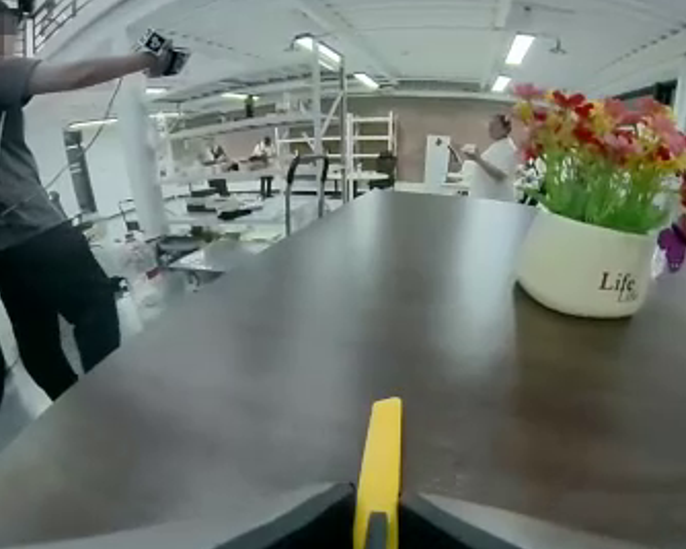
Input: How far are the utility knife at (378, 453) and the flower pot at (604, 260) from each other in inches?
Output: 9.6 inches.
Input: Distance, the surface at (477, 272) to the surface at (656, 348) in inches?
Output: 7.4 inches.
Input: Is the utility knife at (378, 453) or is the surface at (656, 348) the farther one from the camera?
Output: The surface at (656, 348).
